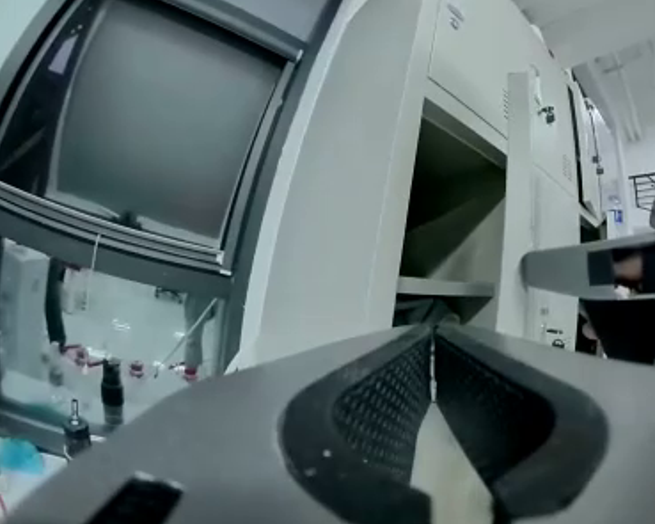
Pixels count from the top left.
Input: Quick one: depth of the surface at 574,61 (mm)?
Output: Estimated at 884 mm.
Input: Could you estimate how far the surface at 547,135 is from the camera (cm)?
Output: That's 39.4 cm.
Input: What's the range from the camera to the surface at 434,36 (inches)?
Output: It's about 9.9 in away.
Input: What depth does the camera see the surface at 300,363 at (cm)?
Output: Maybe 9.0 cm.
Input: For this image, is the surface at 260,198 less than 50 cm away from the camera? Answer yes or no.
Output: no
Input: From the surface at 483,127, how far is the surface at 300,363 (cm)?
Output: Around 37.5 cm, point to point.
